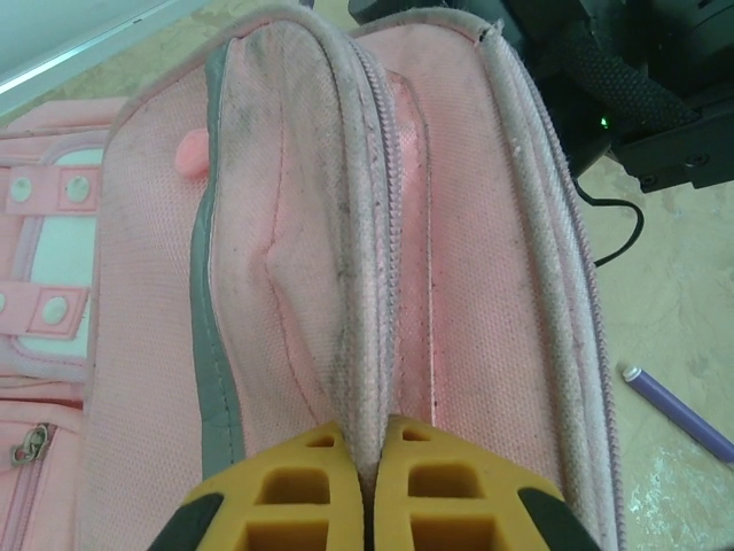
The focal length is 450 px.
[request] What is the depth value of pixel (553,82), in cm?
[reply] About 16.8 centimeters.
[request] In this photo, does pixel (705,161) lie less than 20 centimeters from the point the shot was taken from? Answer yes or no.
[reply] Yes.
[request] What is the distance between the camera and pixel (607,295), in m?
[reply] About 0.394 meters.
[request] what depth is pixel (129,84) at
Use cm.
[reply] About 39.8 centimeters.
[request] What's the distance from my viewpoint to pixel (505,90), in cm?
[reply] About 9.4 centimeters.
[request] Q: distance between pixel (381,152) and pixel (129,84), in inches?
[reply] About 15.9 inches.
